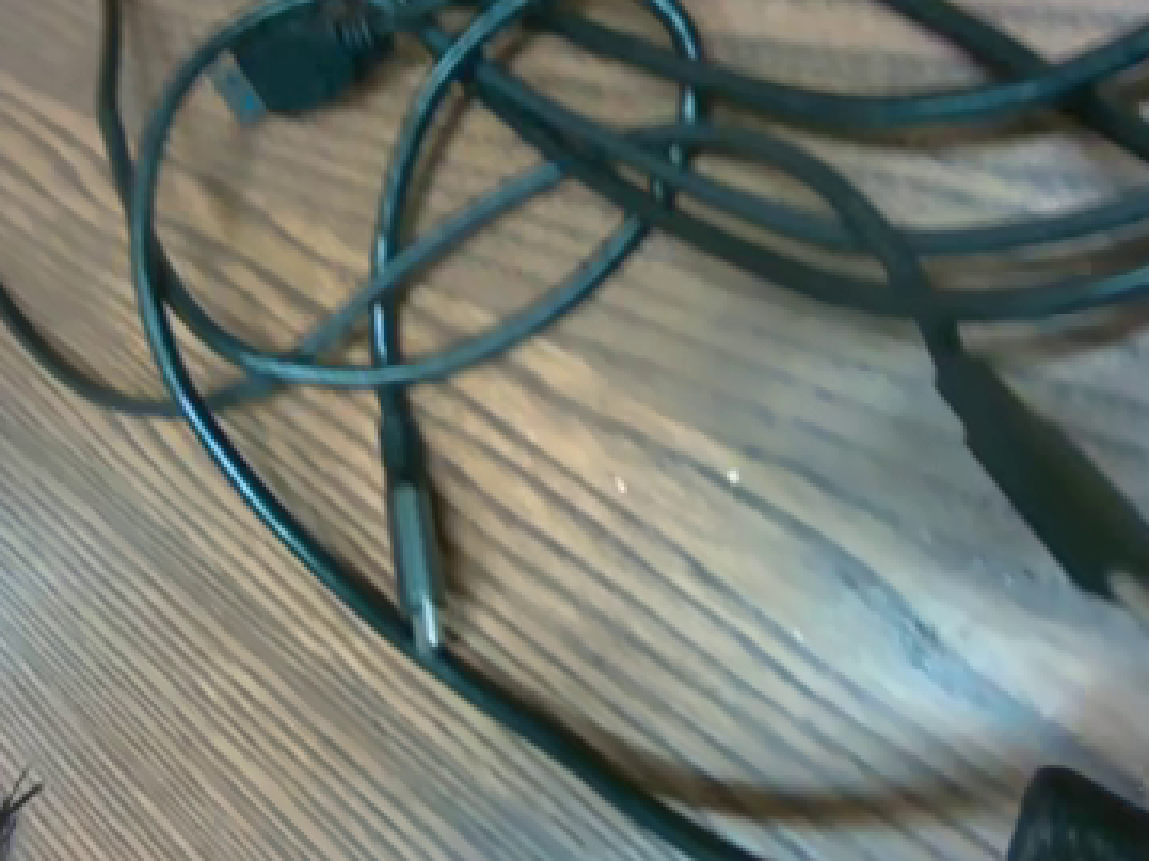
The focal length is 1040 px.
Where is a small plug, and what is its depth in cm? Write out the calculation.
Position in the image: (1099, 539)
Edges: (1035, 534), (1102, 474)
Size in pixels = √((1102 − 1035)² + (534 − 474)²) = 90 px
Actual size ≈ 1.2 cm
Depth = focal length × actual size ÷ size in pixels = 1040 × 1.2 ÷ 90 = 13.9 cm
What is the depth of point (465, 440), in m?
0.191
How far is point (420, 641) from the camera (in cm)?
18.5
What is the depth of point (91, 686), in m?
0.230
